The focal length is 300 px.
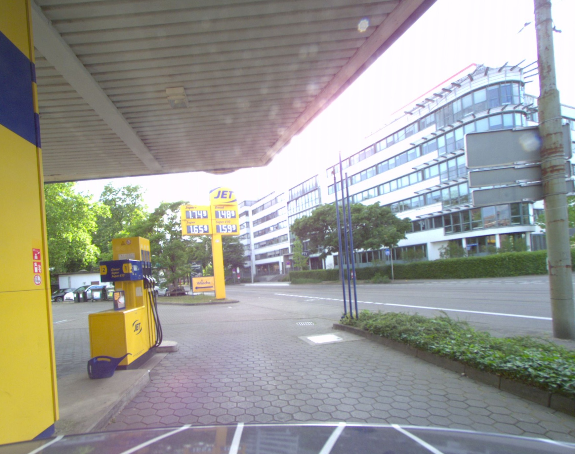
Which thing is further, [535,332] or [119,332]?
[535,332]

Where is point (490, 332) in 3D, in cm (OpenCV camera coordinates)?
(501, 269, 813)

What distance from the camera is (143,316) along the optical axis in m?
5.16

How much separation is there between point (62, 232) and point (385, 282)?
35.2 metres

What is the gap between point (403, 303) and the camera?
49.1ft

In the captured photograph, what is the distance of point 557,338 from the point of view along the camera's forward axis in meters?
6.63

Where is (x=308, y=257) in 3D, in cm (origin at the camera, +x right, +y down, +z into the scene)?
(319, 525, 5223)

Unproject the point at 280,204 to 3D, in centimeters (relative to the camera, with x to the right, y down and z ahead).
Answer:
(-214, -497, 7151)

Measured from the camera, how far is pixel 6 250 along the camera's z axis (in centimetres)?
206

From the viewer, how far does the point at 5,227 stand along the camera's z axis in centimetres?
208

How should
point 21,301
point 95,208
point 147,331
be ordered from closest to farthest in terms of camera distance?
point 21,301, point 147,331, point 95,208

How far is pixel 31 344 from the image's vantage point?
213cm

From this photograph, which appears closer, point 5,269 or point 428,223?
point 5,269

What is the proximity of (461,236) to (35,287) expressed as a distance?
4096cm

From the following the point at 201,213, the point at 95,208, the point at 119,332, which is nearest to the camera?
the point at 119,332

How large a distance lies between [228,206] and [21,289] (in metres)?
19.3

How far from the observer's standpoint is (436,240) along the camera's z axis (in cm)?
3977

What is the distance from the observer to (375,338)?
657 centimetres

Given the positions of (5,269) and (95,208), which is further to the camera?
(95,208)

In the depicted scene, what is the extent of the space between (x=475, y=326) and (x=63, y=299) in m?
32.5

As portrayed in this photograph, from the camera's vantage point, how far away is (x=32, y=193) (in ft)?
8.14

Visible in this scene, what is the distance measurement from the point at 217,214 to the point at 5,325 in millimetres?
19153

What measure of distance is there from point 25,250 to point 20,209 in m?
0.35
